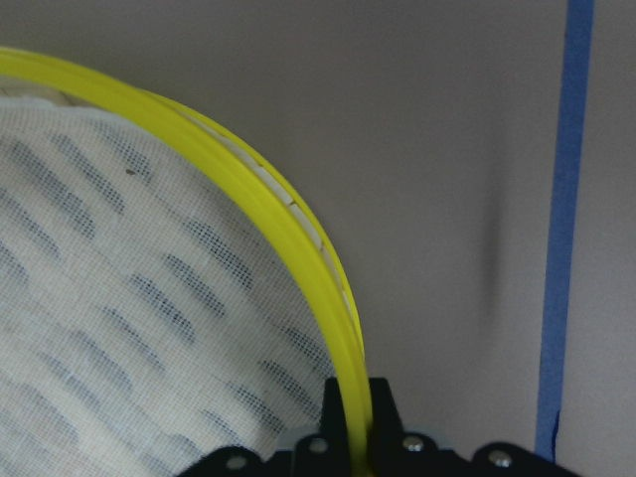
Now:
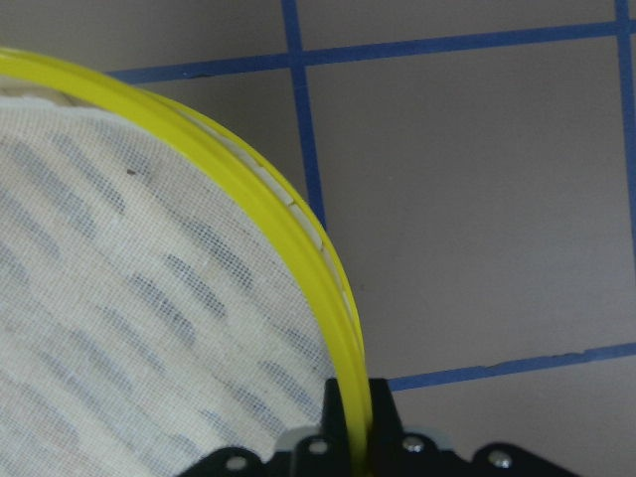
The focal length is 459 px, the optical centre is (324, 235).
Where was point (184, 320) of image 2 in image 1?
moved
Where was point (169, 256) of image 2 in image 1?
moved
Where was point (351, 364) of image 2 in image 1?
moved
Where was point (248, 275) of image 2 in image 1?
moved
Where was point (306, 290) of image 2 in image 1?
moved
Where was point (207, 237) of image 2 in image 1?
moved
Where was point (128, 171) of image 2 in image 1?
moved
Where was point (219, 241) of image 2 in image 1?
moved
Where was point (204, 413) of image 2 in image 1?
moved
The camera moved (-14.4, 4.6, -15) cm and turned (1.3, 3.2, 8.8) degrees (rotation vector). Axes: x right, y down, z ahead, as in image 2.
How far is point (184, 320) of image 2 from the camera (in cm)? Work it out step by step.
In image 1: it moved, so can't triangulate
Estimated depth ~ 16.0 cm
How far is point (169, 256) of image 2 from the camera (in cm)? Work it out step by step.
In image 1: it moved, so can't triangulate
Estimated depth ~ 15.3 cm
